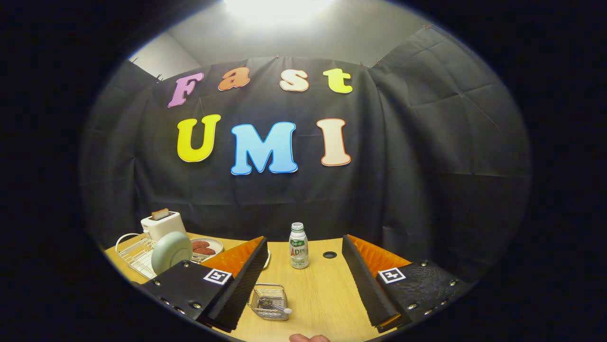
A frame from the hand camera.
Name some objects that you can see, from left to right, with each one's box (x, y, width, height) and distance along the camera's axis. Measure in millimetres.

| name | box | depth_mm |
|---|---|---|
| colorful letter cutout | [177, 114, 44, 48] | 669 |
| white plate | [190, 238, 33, 22] | 531 |
| colorful letter cutout | [218, 67, 32, 24] | 718 |
| colorful letter cutout | [231, 122, 67, 53] | 768 |
| colorful letter cutout | [279, 69, 30, 23] | 781 |
| white bottle | [289, 222, 20, 47] | 431 |
| colorful letter cutout | [317, 118, 34, 48] | 806 |
| colorful letter cutout | [323, 68, 30, 26] | 825 |

